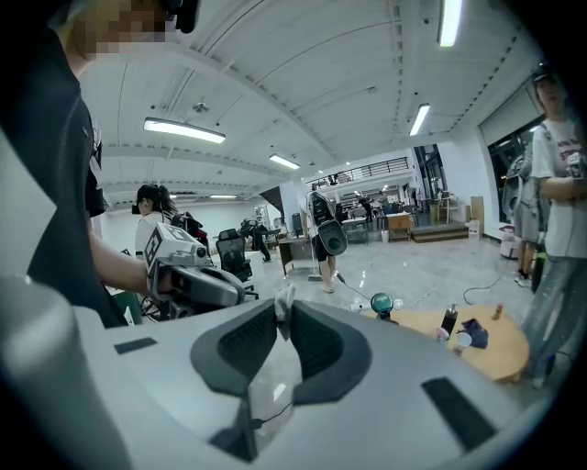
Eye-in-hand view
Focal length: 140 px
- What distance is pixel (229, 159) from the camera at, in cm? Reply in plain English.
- From where the picture was taken, pixel (229, 159) is about 291.8 cm away.
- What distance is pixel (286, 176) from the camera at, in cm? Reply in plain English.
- From where the picture was taken, pixel (286, 176) is about 459.4 cm away.
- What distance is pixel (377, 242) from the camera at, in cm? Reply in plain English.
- From where the picture was taken, pixel (377, 242) is about 358.5 cm away.
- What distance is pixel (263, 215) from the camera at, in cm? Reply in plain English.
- From where the picture was taken, pixel (263, 215) is about 485.2 cm away.
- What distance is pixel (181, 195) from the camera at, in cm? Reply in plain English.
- From where the picture was taken, pixel (181, 195) is about 370.5 cm away.
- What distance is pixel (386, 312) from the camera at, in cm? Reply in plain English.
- From where the picture was taken, pixel (386, 312) is about 43.1 cm away.
